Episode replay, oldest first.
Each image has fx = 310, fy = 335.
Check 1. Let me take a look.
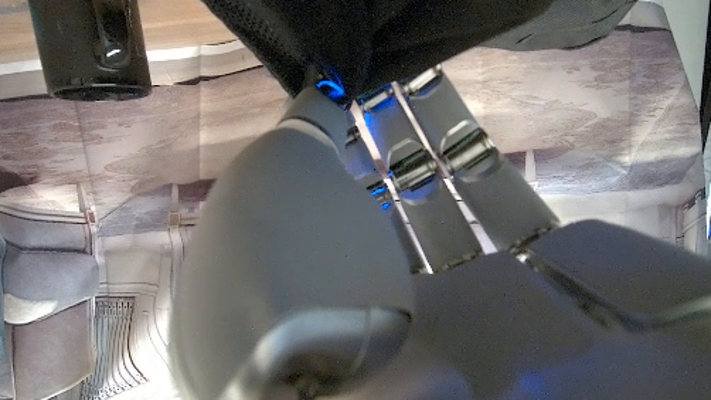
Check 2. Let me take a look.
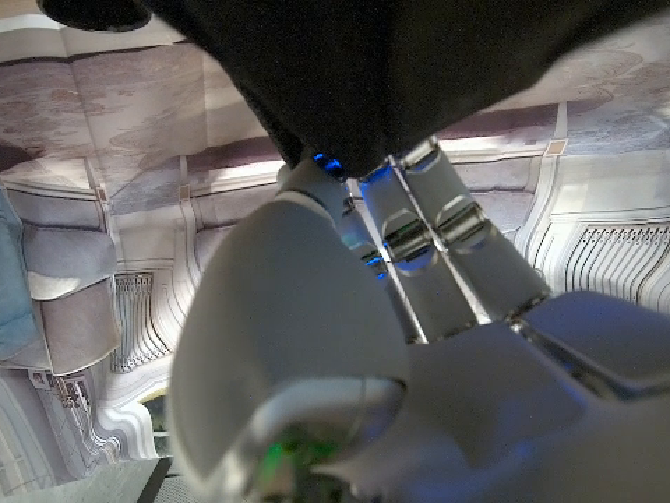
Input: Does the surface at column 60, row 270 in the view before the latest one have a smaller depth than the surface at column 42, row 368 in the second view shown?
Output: Yes
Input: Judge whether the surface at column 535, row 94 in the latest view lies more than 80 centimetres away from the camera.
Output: No
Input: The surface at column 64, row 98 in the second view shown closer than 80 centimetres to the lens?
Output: Yes
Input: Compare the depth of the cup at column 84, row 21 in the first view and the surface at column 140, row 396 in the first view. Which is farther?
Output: The surface at column 140, row 396 in the first view
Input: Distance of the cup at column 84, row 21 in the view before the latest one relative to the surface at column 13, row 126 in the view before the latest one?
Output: 44.0 centimetres
